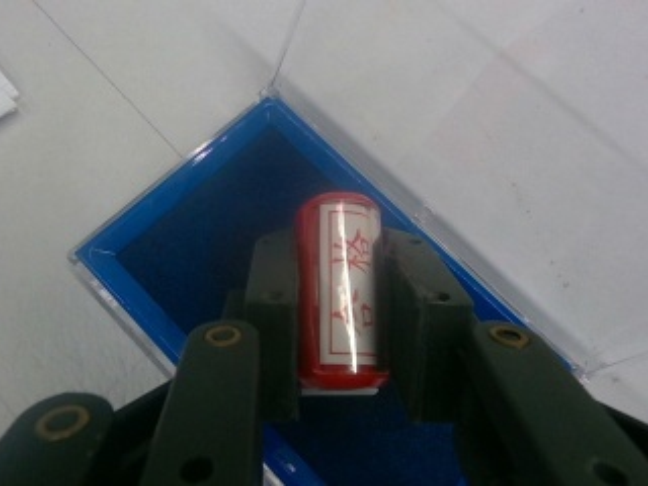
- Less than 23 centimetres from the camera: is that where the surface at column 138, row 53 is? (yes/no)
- Yes
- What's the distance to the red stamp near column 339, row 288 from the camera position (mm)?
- Estimated at 95 millimetres.
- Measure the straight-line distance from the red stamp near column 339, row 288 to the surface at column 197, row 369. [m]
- Just about 0.040 metres.
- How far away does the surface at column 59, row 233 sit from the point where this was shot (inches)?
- Approximately 5.6 inches.
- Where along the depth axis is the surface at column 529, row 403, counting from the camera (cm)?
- Estimated at 5.8 centimetres.
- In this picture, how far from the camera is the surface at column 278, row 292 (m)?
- About 0.080 metres.
